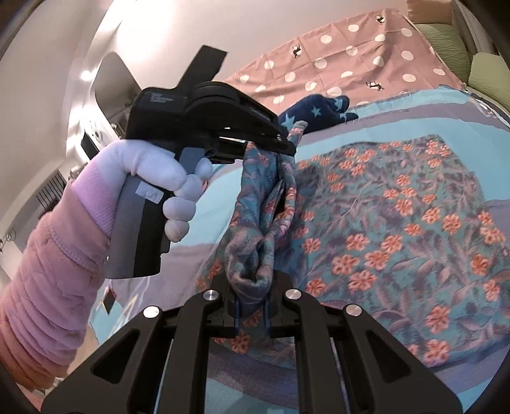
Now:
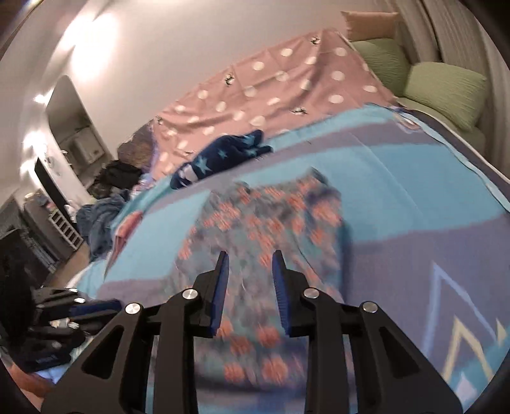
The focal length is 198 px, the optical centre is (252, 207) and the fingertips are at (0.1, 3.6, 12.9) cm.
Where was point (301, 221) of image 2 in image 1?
[443, 178]
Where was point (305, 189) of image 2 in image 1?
[435, 148]
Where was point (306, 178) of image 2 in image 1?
[429, 138]
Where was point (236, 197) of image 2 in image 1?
[362, 148]
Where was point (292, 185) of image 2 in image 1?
[418, 142]
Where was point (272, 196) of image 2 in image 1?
[402, 150]
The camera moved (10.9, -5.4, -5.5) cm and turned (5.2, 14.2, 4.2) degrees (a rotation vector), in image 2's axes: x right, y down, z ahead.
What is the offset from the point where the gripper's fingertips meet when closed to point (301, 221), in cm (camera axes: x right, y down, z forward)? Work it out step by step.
In image 1: (443, 178)
Lens distortion: too large to triangulate
Estimated depth ≈ 23.6 cm
Right of the camera = (x - centre x) * depth / focal length = (301 - 252) * 23.6 / 198 = 5.8 cm
Down from the camera = (y - centre y) * depth / focal length = (221 - 207) * 23.6 / 198 = 1.7 cm
From the fingertips = (right, down, depth) - fingertips = (5.8, 1.7, 23.6) - (0.1, 3.6, 12.9) = (5.7, -1.9, 10.7) cm
If I closed now, would that point be between the fingertips? no
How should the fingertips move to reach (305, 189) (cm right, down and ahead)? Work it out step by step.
In image 1: (435, 148)
Lens distortion: too large to triangulate
Estimated depth ≈ 28.5 cm
Right of the camera ≈ 7.9 cm
Down from the camera ≈ -2.6 cm
From the fingertips = (right, down, depth) - fingertips = (7.9, -2.6, 28.5) - (0.1, 3.6, 12.9) = (7.8, -6.2, 15.6) cm
If I closed now, would that point be between the fingertips? no
